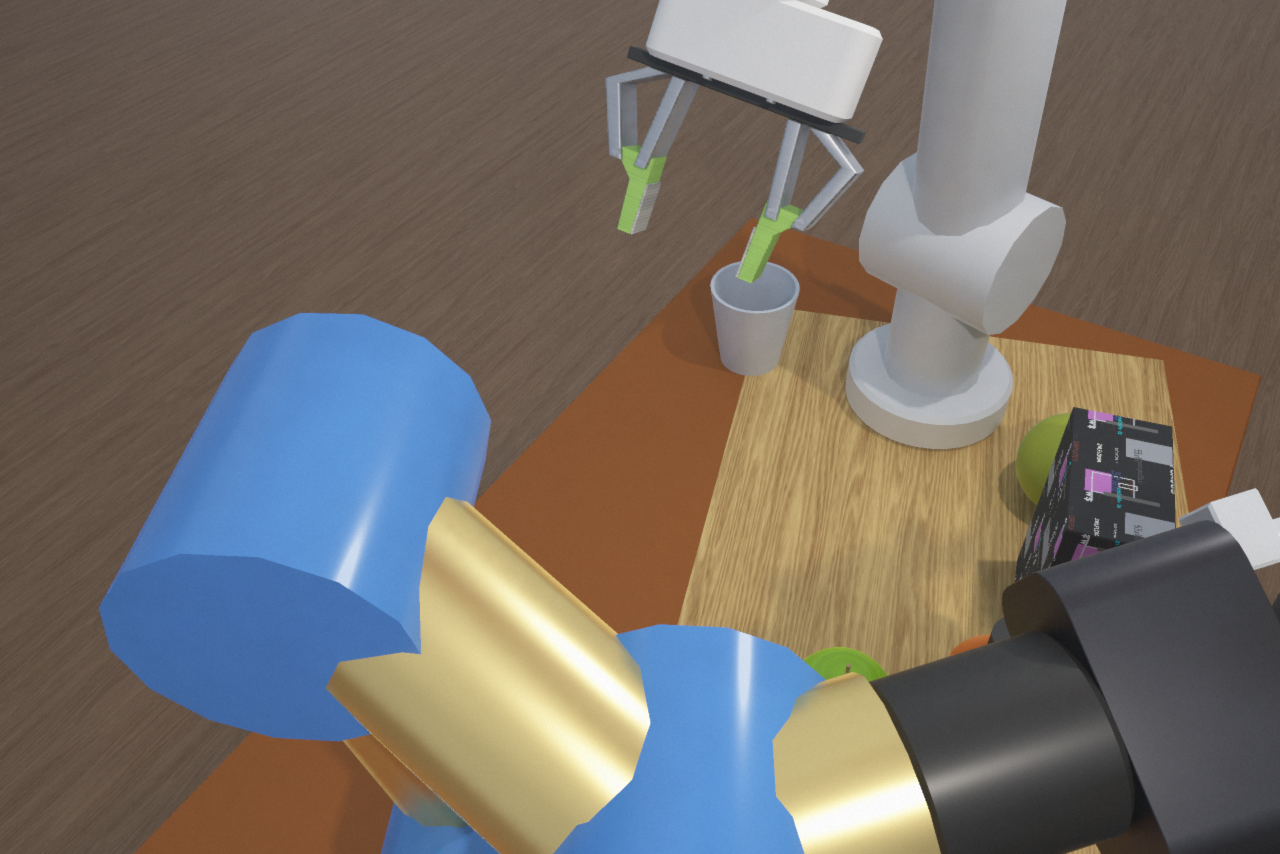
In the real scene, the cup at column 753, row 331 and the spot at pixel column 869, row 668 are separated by 33.8 cm, point to point.
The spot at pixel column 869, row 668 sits 64.3 cm from the camera.
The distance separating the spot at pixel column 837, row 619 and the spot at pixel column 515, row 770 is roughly 47.6 cm.
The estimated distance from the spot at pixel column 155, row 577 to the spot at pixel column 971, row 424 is 68.4 cm.
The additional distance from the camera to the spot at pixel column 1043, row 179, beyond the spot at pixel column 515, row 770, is 261.0 cm.
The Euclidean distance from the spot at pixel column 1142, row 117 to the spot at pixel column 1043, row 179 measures 52.3 cm.
